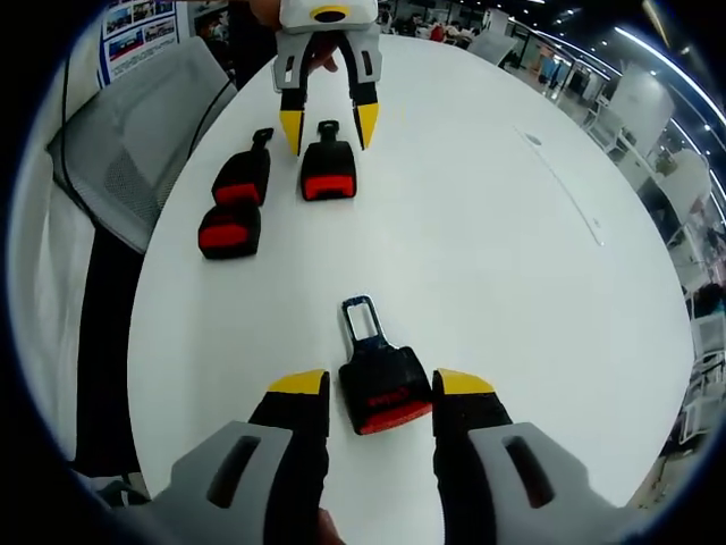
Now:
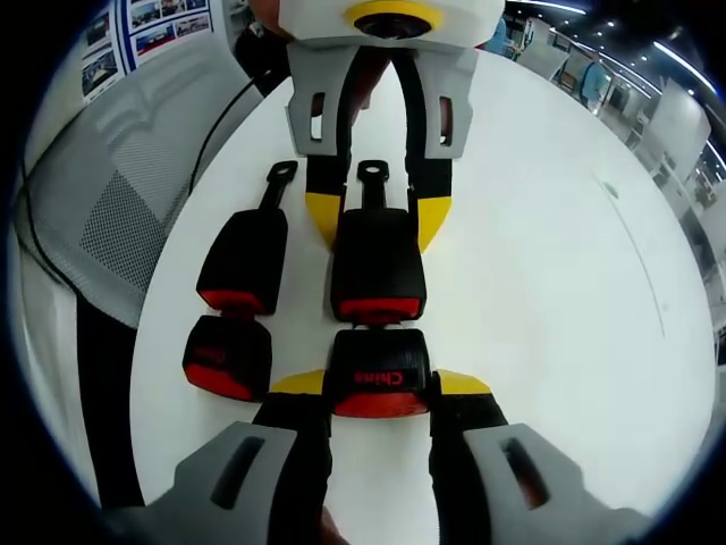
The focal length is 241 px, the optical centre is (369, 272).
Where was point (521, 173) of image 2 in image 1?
[442, 125]
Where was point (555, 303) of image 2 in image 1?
[466, 198]
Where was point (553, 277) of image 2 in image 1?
[464, 184]
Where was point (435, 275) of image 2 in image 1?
[368, 180]
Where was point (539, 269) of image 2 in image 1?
[451, 179]
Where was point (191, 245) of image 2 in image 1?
[197, 185]
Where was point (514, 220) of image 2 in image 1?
[431, 152]
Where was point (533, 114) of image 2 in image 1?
[466, 86]
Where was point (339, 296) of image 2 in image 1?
[305, 178]
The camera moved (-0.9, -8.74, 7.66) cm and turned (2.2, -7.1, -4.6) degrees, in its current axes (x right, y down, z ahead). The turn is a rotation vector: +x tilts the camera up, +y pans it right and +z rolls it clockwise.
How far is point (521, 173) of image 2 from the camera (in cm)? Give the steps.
Match in image 1: (442, 125)
Lens distortion: too large to triangulate
Depth by eye: about 21.9 cm
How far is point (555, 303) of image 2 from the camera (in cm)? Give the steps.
Match in image 1: (466, 198)
Lens distortion: too large to triangulate
Depth by eye: about 15.1 cm
